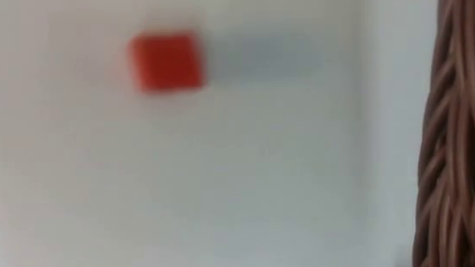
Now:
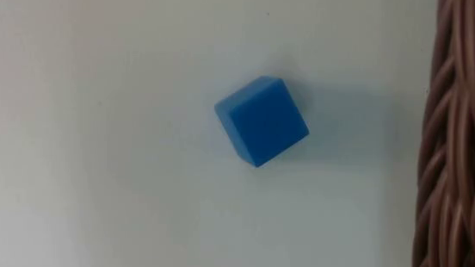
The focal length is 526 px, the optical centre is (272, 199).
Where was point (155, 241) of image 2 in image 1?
out of view
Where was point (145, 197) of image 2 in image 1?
out of view
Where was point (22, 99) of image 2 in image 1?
out of view
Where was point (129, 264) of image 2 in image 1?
out of view
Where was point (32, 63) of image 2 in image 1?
out of view
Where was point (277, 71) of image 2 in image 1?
out of view
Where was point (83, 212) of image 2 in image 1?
out of view
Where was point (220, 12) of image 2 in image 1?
out of view
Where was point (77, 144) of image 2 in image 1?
out of view
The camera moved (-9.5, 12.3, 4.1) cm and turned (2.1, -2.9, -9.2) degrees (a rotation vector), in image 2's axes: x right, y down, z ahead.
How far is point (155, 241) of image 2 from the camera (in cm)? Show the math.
Match in image 1: out of view, so can't triangulate
Depth by eye ≈ 26.1 cm
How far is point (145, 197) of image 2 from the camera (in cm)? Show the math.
Match in image 1: out of view, so can't triangulate
Depth by eye ≈ 25.5 cm
